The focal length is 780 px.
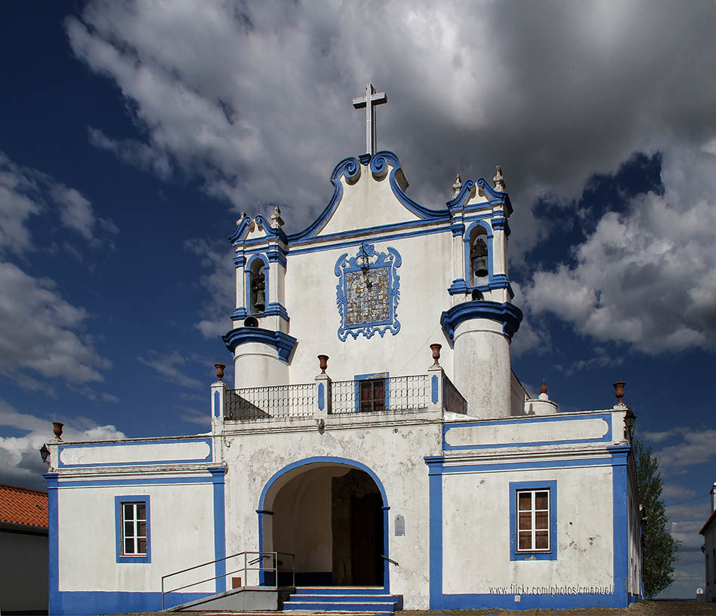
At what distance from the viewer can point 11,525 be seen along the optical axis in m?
23.0

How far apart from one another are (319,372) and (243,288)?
3.56m

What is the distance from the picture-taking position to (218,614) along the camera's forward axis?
1661 cm

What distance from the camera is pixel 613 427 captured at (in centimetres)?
1616

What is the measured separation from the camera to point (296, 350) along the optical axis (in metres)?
22.2

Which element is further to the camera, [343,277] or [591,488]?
[343,277]

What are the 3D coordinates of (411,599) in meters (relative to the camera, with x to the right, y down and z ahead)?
(1.16, 6.28, 16.86)

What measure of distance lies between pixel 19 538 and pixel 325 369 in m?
12.1

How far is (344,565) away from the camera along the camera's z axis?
20.3 m

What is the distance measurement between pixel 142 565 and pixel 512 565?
8868 mm

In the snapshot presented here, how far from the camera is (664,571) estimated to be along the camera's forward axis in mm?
35781

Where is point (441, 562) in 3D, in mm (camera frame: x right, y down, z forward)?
(1791, 5462, 16797)

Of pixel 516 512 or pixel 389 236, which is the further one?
pixel 389 236

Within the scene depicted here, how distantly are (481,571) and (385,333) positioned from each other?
7.07 m

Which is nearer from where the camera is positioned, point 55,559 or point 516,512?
point 516,512

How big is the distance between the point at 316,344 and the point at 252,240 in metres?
3.77

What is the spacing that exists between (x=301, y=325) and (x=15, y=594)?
11.7 metres

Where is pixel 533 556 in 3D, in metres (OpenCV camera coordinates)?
(3.64, 5.15, 16.17)

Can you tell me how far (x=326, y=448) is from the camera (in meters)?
18.0

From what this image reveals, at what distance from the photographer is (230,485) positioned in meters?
18.6

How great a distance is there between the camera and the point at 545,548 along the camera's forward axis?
1619 centimetres
